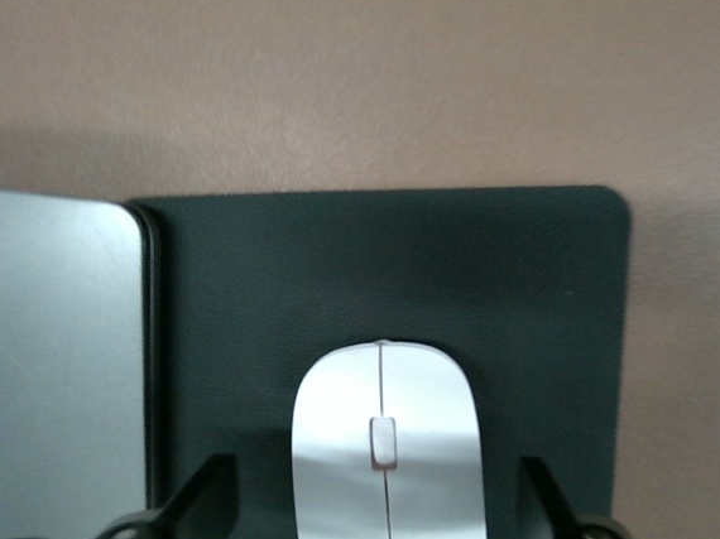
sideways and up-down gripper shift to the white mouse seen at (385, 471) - 0 cm to the right, 1 cm up.
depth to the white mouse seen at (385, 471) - 15 cm.
